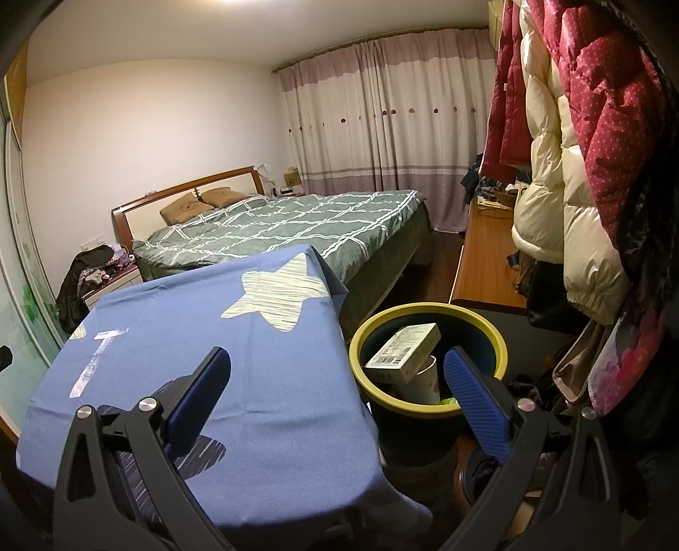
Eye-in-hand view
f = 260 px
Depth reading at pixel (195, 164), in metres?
2.42m
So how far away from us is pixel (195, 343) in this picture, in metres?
0.35m
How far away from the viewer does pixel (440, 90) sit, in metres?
2.16m
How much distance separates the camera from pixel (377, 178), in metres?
3.03m
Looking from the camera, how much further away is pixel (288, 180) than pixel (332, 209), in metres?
1.75m
